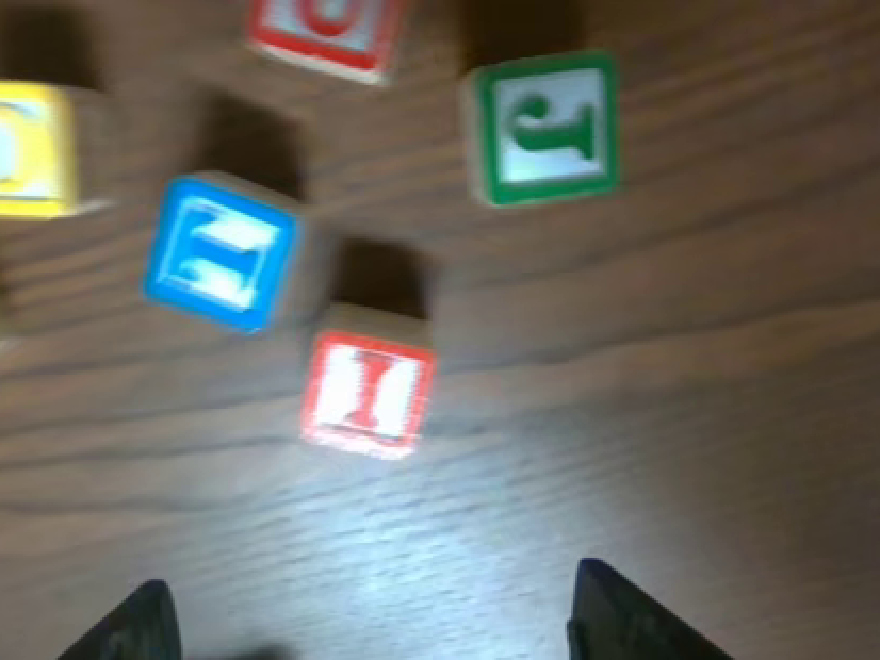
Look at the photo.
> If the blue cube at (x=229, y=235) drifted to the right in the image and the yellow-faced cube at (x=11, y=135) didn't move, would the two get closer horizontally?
no
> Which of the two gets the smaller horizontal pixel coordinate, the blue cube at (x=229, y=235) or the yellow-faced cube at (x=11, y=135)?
the yellow-faced cube
